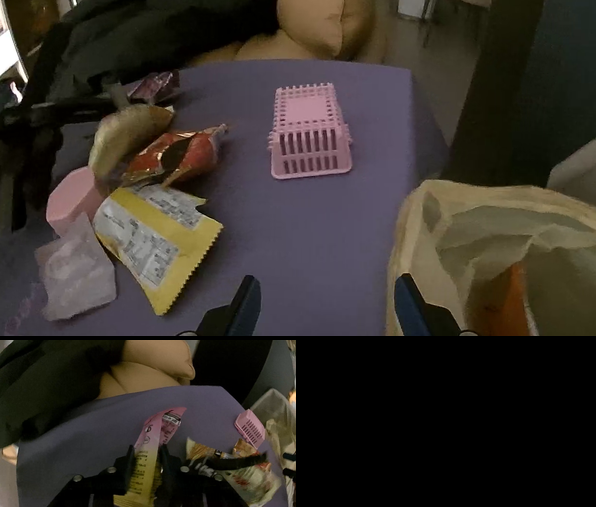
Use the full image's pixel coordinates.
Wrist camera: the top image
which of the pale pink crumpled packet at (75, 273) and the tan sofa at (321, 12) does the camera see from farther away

the tan sofa

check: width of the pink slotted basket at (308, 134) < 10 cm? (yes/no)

yes

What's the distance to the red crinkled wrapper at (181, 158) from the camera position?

18.6 cm

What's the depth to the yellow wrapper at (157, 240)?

15.8 cm

